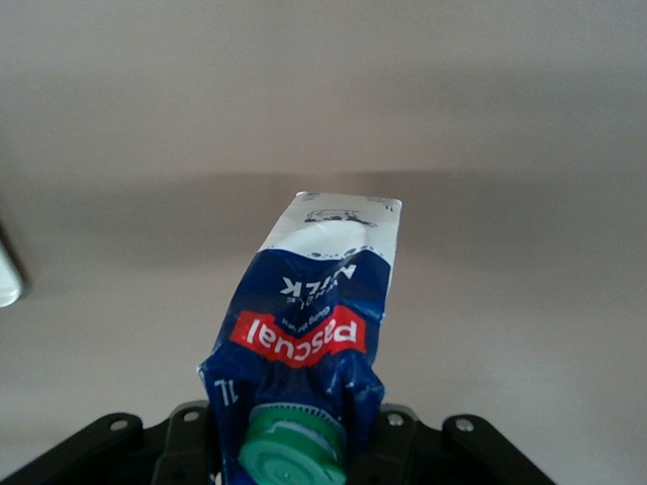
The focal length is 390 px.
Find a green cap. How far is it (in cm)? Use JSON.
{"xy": [293, 450], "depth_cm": 10.6}
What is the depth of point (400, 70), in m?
0.319
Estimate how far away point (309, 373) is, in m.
0.121
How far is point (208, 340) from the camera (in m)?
0.474
